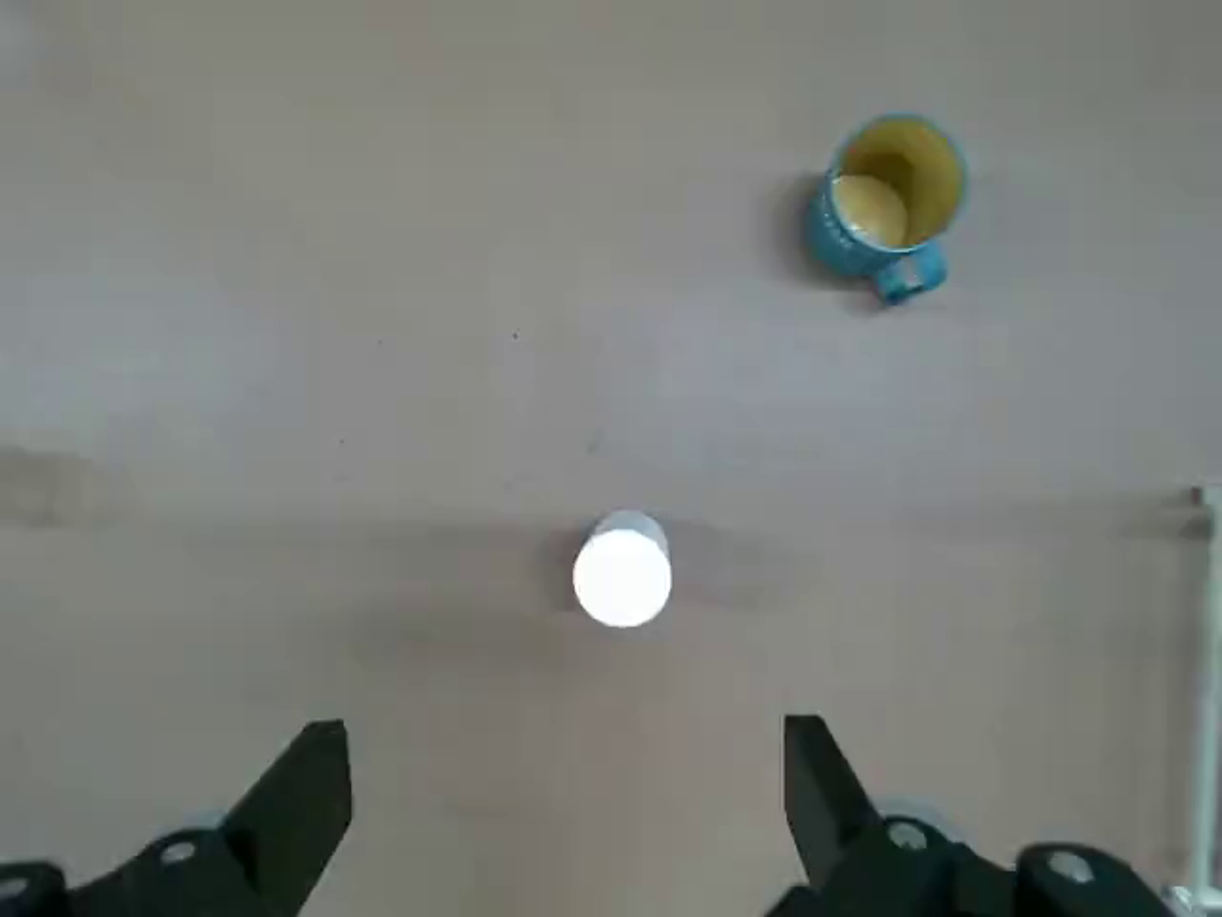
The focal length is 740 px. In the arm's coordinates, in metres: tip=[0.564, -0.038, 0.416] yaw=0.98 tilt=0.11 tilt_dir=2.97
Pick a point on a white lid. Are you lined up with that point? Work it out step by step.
White lid: at (638, 593)
Where the gripper would land: (621, 547)
Error right in the picture: about 0.010 m
Error up in the picture: about -0.026 m
Picture right, in the arm's axes = (cos(yaw), sin(yaw)) = (cos(0.98), sin(0.98)) = (0.557, 0.830)
Picture up, in the arm's axes = (-sin(yaw), cos(yaw)) = (-0.830, 0.557)
Move = error right * picture right + error up * picture up = 0.010 * (0.557, 0.830) + (-0.026) * (-0.830, 0.557) = (0.027, -0.006) m
Target = tip + move = (0.564, -0.038) + (0.027, -0.006) = (0.591, -0.044) m
Distance to move = sqrt(0.027^2 + (-0.006)^2) = 0.028 m
Lined up (within 0.02 m)? 0.028 >= 0.02, so no
